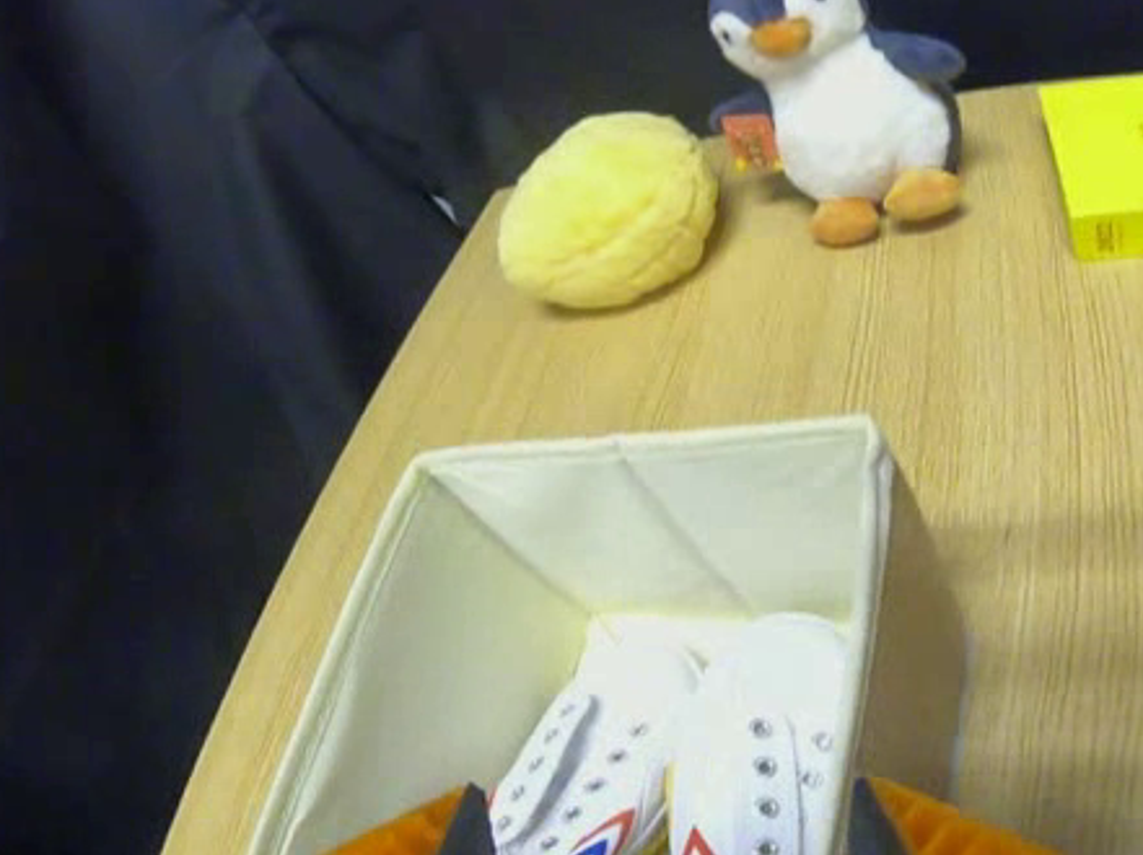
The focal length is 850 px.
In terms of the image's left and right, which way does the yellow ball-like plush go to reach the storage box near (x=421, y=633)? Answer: left
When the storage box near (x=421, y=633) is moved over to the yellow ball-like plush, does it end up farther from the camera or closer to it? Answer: farther
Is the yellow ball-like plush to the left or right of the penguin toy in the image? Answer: left
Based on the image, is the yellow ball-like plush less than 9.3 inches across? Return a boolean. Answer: True
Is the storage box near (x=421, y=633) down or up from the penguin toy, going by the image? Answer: down
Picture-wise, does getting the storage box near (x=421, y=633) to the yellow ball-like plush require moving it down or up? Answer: up
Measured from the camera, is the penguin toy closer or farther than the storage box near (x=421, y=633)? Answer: farther
